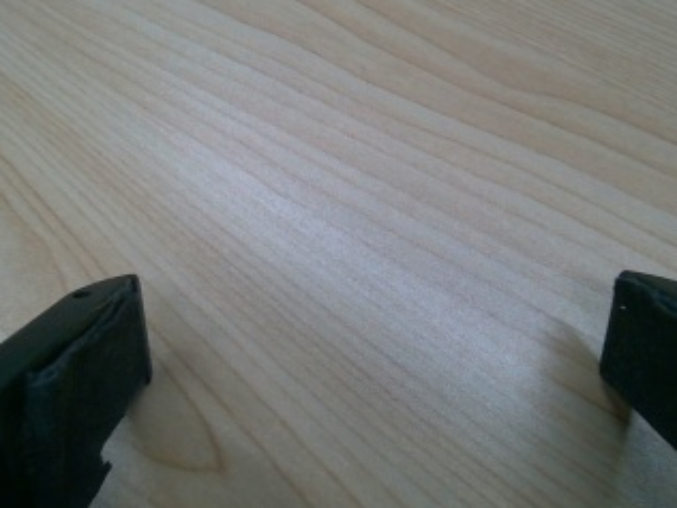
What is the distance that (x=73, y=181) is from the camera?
11.6 cm

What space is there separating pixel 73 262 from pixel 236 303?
40mm

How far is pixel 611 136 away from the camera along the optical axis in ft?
0.411

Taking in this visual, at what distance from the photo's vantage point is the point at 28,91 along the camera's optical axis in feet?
0.426

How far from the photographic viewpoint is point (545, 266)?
0.351 feet

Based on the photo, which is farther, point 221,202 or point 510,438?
point 221,202

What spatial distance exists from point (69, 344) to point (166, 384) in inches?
1.42

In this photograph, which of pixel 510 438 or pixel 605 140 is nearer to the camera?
pixel 510 438

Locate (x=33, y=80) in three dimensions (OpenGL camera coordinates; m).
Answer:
(-0.088, 0.050, -0.132)

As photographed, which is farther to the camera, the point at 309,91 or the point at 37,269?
the point at 309,91

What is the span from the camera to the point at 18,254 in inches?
4.18

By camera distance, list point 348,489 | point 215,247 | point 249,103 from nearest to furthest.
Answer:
point 348,489 → point 215,247 → point 249,103

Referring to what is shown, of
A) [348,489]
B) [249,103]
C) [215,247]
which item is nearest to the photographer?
[348,489]

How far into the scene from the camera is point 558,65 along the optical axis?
0.137 meters

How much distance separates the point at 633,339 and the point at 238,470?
72 mm

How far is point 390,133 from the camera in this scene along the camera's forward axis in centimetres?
12.4

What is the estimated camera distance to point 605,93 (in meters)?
0.132

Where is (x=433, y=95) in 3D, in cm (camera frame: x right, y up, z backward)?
(2.7, 4.4, -13.1)

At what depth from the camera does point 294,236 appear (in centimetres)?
10.9

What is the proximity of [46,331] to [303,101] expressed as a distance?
91mm

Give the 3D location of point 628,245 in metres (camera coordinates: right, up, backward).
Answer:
(0.068, 0.002, -0.110)

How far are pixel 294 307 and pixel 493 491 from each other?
52mm

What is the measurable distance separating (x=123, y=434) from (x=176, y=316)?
0.025m
